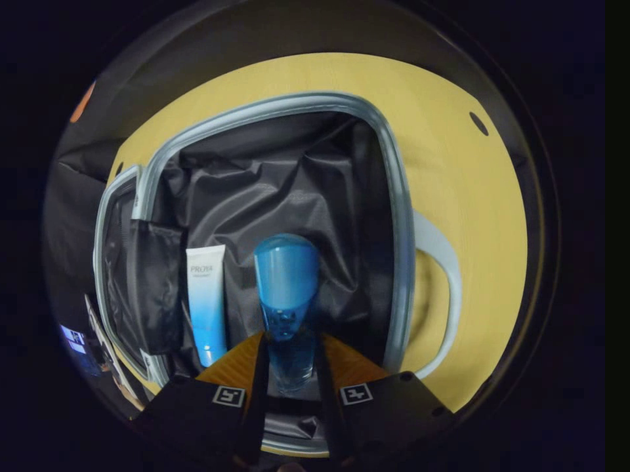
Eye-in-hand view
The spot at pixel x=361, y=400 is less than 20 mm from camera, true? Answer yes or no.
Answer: no
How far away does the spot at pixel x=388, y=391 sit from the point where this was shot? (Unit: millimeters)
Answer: 61 mm
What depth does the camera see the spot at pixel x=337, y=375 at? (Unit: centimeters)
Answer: 8.2 cm
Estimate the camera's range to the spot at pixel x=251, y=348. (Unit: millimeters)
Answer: 107 mm
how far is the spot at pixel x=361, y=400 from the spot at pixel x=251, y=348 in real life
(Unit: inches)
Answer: 3.0 in
